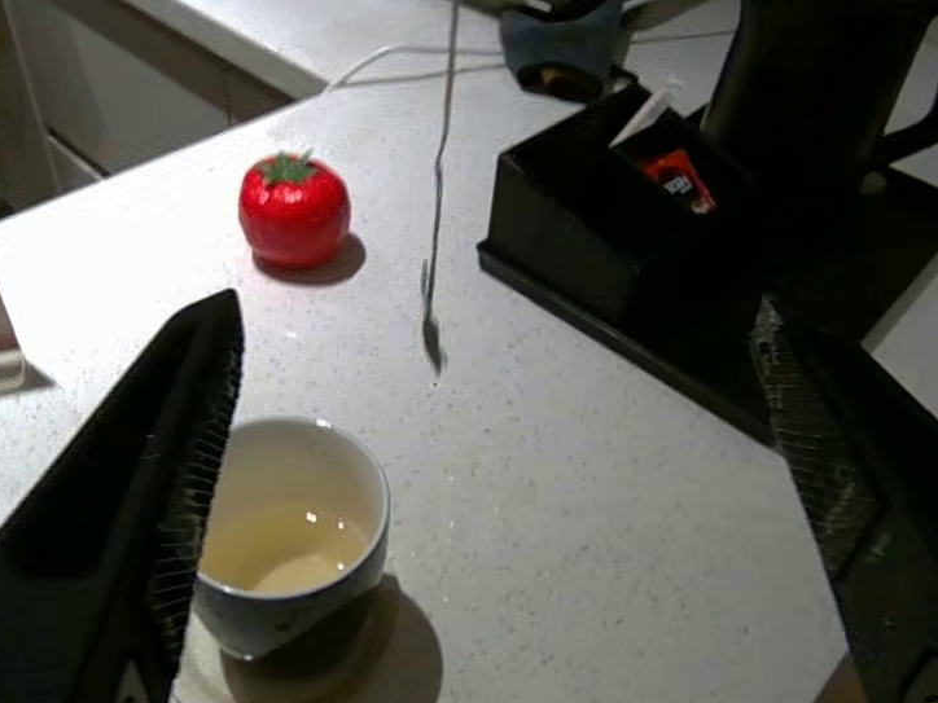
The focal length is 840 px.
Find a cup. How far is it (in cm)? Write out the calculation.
Location: (301, 502)
Opposite edges: (271, 668), (320, 421)
Apparent size = √((320 - 271)² + (668 - 421)²) = 252 px
Real size ≈ 10.9 cm
Depth = focal length · real size / apparent size = 840 · 10.9 / 252 = 36.3 cm
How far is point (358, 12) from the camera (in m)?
0.902
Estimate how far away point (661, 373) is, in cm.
53.0
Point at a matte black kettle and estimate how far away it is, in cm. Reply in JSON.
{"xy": [841, 4], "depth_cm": 52.9}
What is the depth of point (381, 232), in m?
0.625
